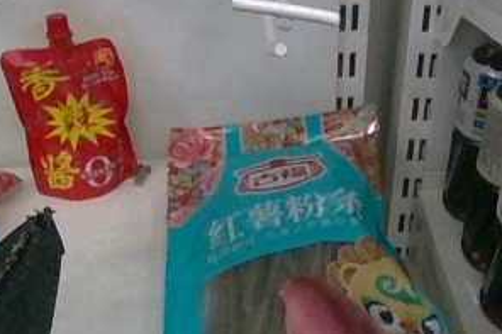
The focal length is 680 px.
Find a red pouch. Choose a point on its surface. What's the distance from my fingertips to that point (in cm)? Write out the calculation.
Where the fingertips would meet: at (332, 241), depth ≈ 10.0 cm
Red pouch: at (68, 89), depth ≈ 57.8 cm
Forward = object depth − fingertip depth = 57.8 − 10.0 = 47.8 cm
Right of the fingertips ≈ -18.3 cm
Down from the fingertips ≈ -2.3 cm
Distance = √(forward² + right² + down²) = √(47.8² + (-18.3)² + (-2.3)²) = 51.2 cm
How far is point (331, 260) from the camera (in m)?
0.481
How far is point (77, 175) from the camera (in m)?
0.610
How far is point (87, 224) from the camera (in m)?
0.594
